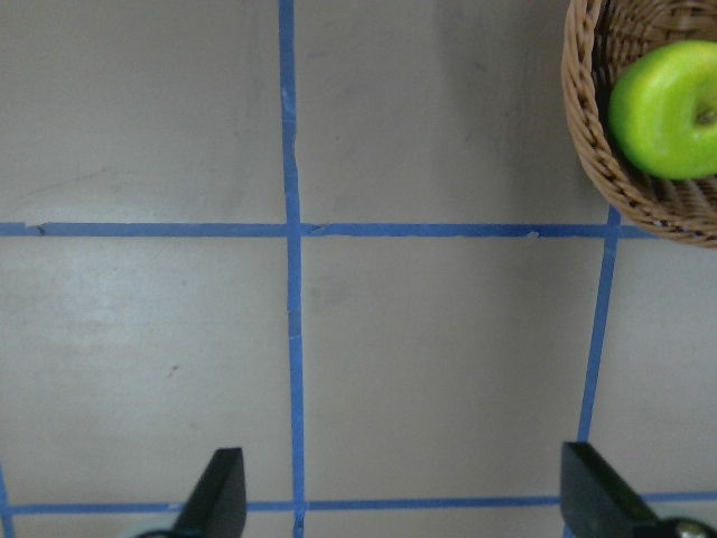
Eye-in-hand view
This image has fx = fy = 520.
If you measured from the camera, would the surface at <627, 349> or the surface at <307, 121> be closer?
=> the surface at <307, 121>
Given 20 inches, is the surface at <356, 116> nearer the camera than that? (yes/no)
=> yes
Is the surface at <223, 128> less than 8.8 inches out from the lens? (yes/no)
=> no
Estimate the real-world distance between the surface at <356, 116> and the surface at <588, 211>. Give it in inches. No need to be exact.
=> 7 inches
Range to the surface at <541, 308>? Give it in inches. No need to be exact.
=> 16 inches
